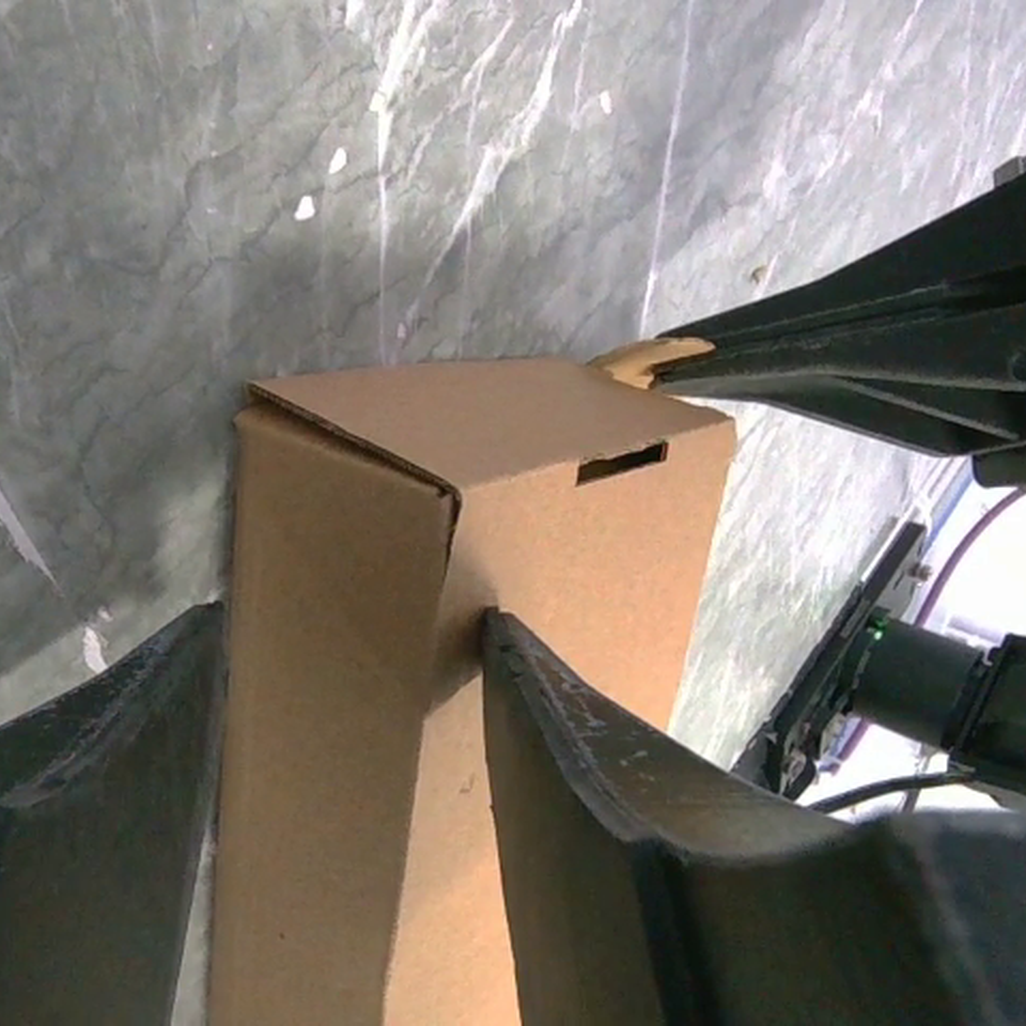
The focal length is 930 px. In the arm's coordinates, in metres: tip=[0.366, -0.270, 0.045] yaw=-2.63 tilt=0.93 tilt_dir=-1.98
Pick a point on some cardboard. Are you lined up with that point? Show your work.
Cardboard: at (456, 490)
Spot straight below the gripper: (351, 626)
Offset right in the picture: about 0.006 m
Offset up in the picture: about 0.027 m
Picture right, in the arm's axes = (cos(yaw), sin(yaw)) = (cos(-2.63), sin(-2.63)) = (-0.872, -0.490)
Picture up, in the arm's axes = (-sin(yaw), cos(yaw)) = (0.490, -0.872)
Move = offset right * picture right + offset up * picture up = 0.006 * (-0.872, -0.490) + 0.027 * (0.490, -0.872) = (0.008, -0.026) m
Target = tip + move = (0.366, -0.270) + (0.008, -0.026) = (0.374, -0.296) m
Length of the move = sqrt(0.008^2 + (-0.026)^2) = 0.027 m
Lined up (within 0.02 m)? 0.027 >= 0.02, so no
